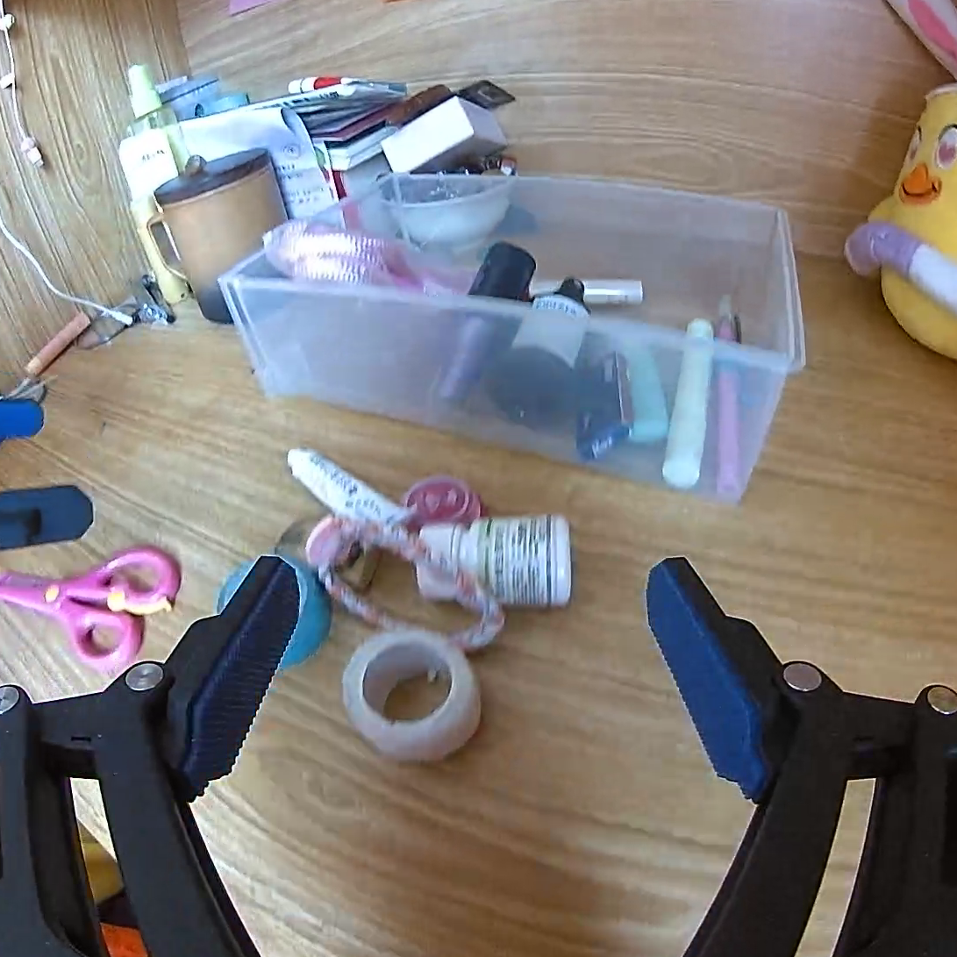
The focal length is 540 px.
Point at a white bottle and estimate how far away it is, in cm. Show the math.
Position in the image: (521, 560)
Endpoints: (494, 519), (498, 600)
Size in pixels = sqrt((498 - 494)**2 + (600 - 519)**2) = 81 px
True size ~ 2.6 cm
Depth = focal length * true size / size in pixels = 540 * 2.6 / 81 = 17.3 cm
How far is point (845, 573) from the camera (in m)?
0.164
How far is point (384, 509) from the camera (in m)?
0.194
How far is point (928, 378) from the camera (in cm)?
23.3
